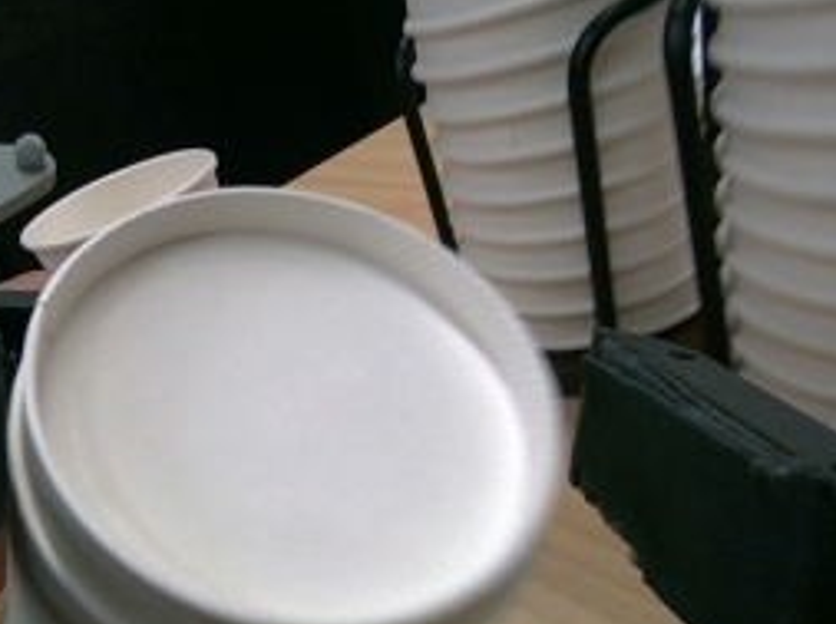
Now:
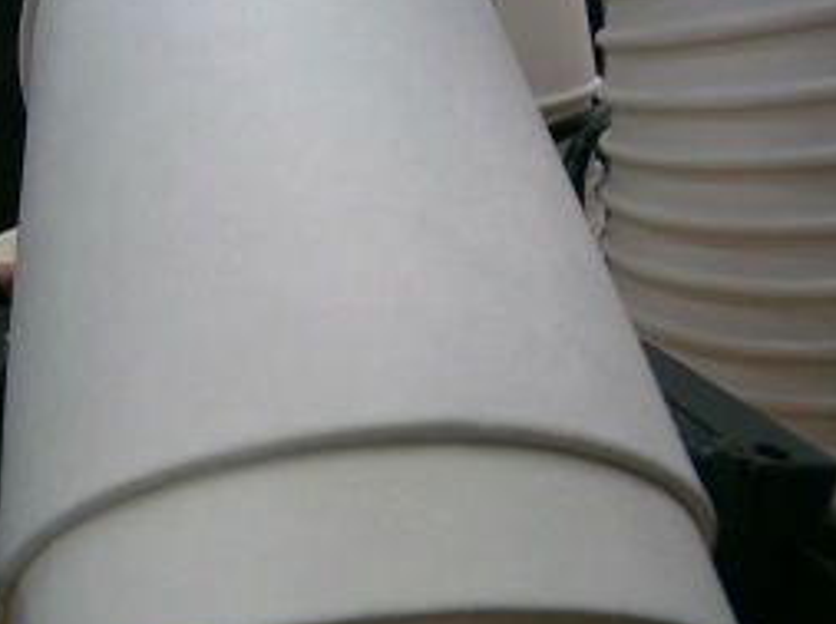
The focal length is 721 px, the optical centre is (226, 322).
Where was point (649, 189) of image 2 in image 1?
[781, 39]
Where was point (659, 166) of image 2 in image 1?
[795, 9]
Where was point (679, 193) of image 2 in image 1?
[823, 36]
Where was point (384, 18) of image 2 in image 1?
out of view
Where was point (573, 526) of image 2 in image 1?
out of view
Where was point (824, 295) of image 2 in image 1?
out of view
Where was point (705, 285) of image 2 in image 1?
out of view
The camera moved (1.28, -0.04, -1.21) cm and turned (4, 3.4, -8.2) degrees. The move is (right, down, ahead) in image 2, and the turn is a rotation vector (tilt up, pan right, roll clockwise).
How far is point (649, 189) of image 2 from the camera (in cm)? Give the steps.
Same point in image 1: (781, 39)
Lens distortion: small
Corrected for the turn = (781, 39) rotated by (-4, -3.4, 8.2) degrees = (734, 179)
Parallax in x = 734 - 649 = 85 px
Pixels from centre = 734 - 226 = 508 px
Depth = (focal length × move right - pixels from centre × move ahead) / parallax = (721 × 1.28 - 508 × (-1.21)) / 85 = (922.88 - (-614.68)) / 85 = 1537.56 / 85 = 18.1 cm
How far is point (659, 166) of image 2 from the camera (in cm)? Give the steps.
Same point in image 1: (795, 9)
Lens distortion: small
Corrected for the turn = (795, 9) rotated by (-4, -3.4, 8.2) degrees = (749, 154)
Parallax in x = 749 - 659 = 90 px
Pixels from centre = 749 - 226 = 523 px
Depth = (focal length × move right - pixels from centre × move ahead) / parallax = (721 × 1.28 - 523 × (-1.21)) / 90 = (922.88 - (-632.83)) / 90 = 1555.71 / 90 = 17.3 cm
